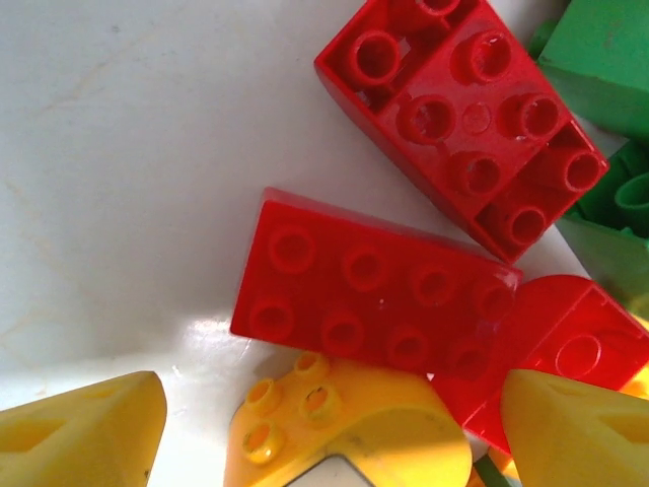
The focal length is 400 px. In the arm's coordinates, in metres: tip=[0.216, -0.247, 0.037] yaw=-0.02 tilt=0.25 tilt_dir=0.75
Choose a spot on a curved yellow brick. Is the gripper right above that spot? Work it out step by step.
Curved yellow brick: pixel (345, 431)
Spot straight below the gripper: (331, 391)
Offset right in the picture ≈ 0.001 m
Offset up in the picture ≈ -0.003 m
Picture right, in the arm's axes = (cos(yaw), sin(yaw)) = (cos(-0.02), sin(-0.02)) = (1.000, -0.020)
Picture up, in the arm's axes = (-sin(yaw), cos(yaw)) = (0.020, 1.000)
Move = offset right * picture right + offset up * picture up = 0.001 * (1.000, -0.020) + (-0.003) * (0.020, 1.000) = (0.001, -0.003) m
New position = tip + move = (0.216, -0.247) + (0.001, -0.003) = (0.217, -0.250) m
Length of the move = sqrt(0.001^2 + (-0.003)^2) = 0.003 m
Lined up (within 0.02 m)? 0.003 < 0.02, so yes
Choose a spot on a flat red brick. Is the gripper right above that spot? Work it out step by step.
Flat red brick: pixel (376, 305)
Spot straight below the gripper: (331, 391)
Offset right in the picture ≈ 0.012 m
Offset up in the picture ≈ 0.020 m
Picture right, in the arm's axes = (cos(yaw), sin(yaw)) = (cos(-0.02), sin(-0.02)) = (1.000, -0.020)
Picture up, in the arm's axes = (-sin(yaw), cos(yaw)) = (0.020, 1.000)
Move = offset right * picture right + offset up * picture up = 0.012 * (1.000, -0.020) + 0.020 * (0.020, 1.000) = (0.012, 0.020) m
New position = tip + move = (0.216, -0.247) + (0.012, 0.020) = (0.228, -0.227) m
Length of the move = sqrt(0.012^2 + 0.020^2) = 0.023 m
Lined up (within 0.02 m)? 0.023 >= 0.02, so no
